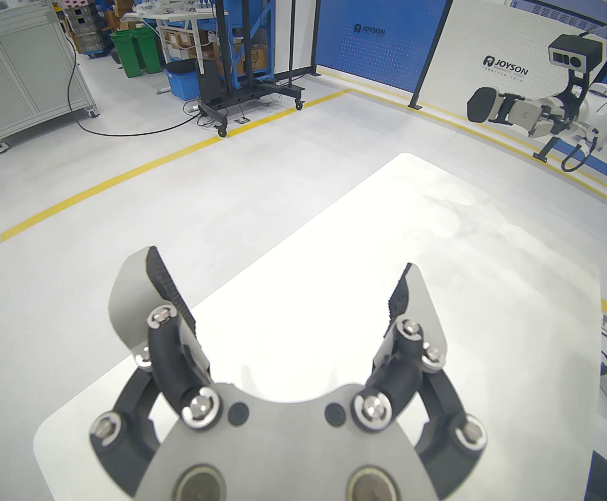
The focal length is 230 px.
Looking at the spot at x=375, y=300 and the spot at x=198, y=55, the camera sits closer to the spot at x=375, y=300.
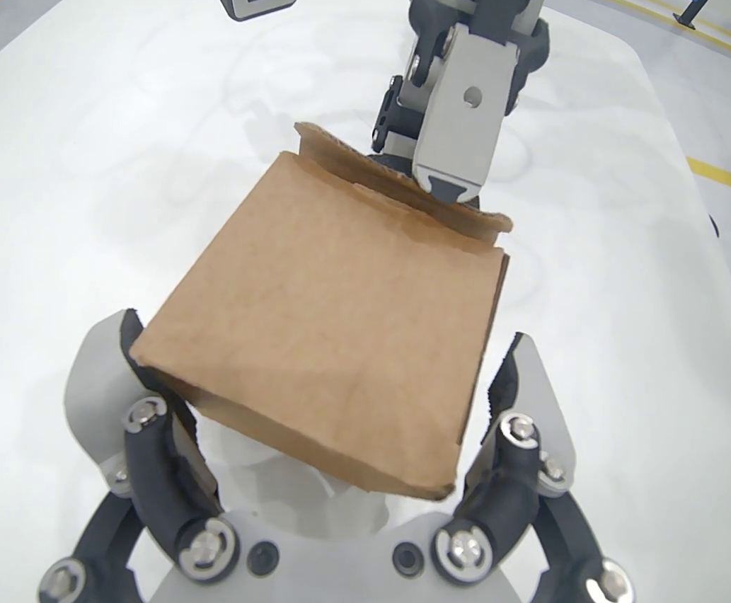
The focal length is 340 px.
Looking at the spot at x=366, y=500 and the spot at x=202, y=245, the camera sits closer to the spot at x=366, y=500.
